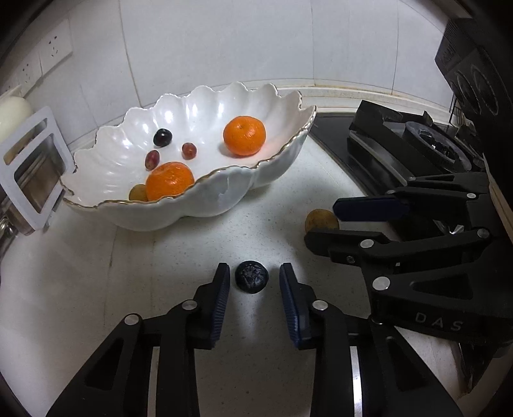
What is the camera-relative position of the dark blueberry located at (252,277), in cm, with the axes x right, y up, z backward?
(-0.1, -3.7, -12.1)
